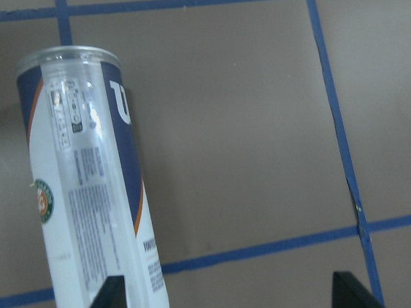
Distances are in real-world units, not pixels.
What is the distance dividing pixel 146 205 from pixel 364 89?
0.802 ft

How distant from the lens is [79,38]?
29.8 centimetres

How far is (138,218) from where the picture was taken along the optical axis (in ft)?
0.736

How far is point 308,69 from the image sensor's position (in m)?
0.332

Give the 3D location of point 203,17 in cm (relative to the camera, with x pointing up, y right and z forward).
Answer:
(12.9, -0.1, 32.1)

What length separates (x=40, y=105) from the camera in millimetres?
218

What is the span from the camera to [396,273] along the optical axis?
0.319m

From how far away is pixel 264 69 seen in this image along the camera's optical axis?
1.064 ft

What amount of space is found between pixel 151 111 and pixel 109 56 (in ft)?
0.237

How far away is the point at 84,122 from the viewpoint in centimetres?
21.7

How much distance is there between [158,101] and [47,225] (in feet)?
0.459

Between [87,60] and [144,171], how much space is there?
0.105 metres

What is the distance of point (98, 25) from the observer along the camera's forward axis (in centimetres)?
30.3

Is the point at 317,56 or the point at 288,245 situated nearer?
the point at 288,245

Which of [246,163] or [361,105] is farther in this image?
[361,105]

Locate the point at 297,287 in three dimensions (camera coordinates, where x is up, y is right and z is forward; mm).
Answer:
(-119, 82, 301)
